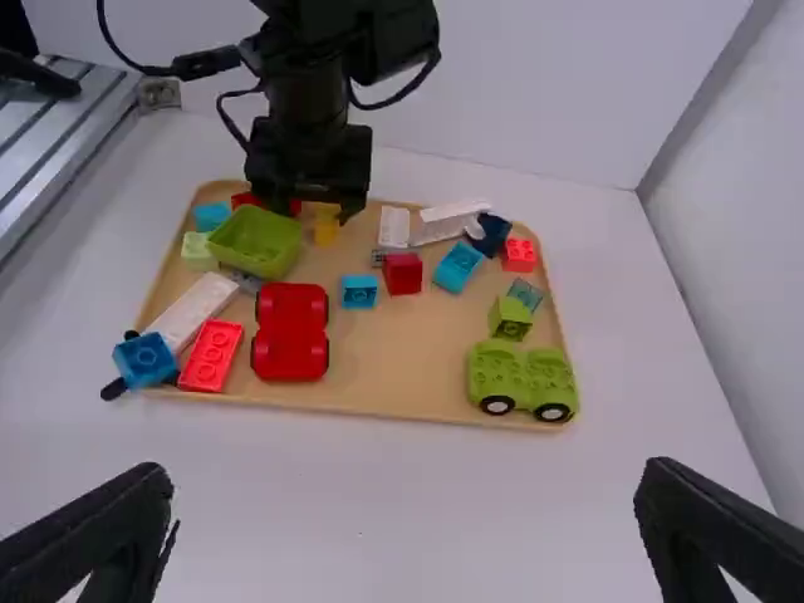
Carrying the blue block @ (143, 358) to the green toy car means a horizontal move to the right in the frame.
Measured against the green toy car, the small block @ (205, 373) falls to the left in the image.
